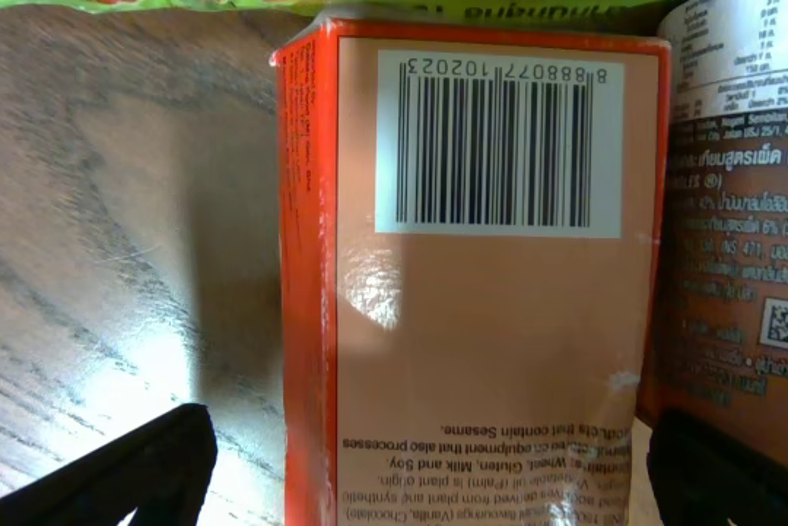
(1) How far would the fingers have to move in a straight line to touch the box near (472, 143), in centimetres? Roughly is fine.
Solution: 6
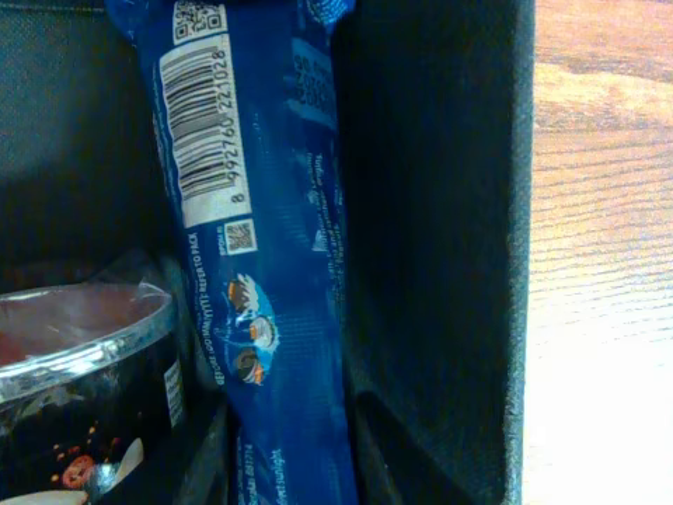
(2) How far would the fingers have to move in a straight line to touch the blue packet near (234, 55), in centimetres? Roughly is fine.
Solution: 7
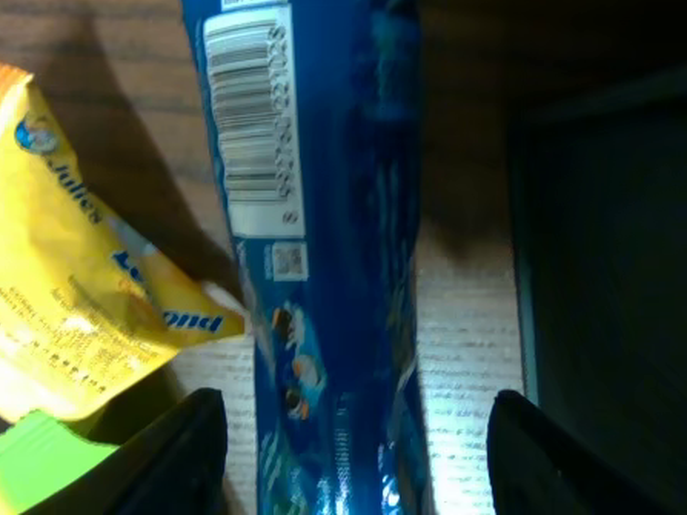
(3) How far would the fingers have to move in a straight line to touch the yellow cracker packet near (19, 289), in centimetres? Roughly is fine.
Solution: 7
